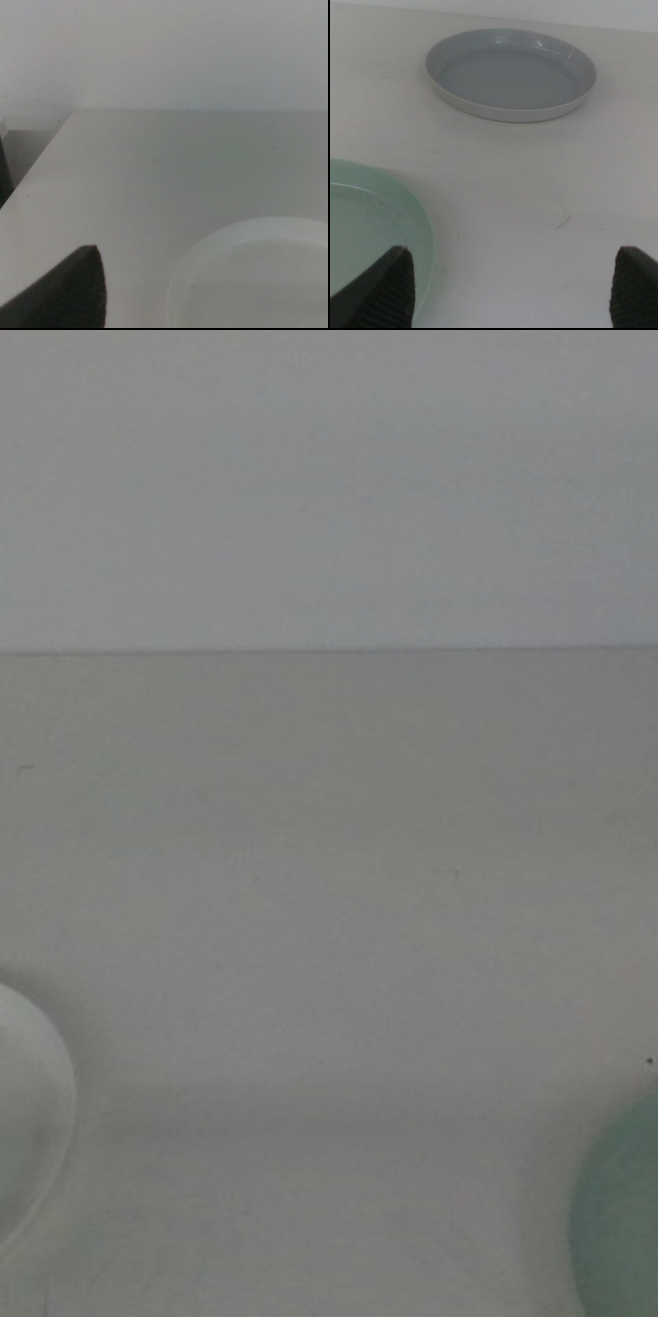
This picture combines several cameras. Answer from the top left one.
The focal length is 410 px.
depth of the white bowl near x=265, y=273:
331 millimetres.
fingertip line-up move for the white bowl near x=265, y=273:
Right 32 millimetres / down 133 millimetres.
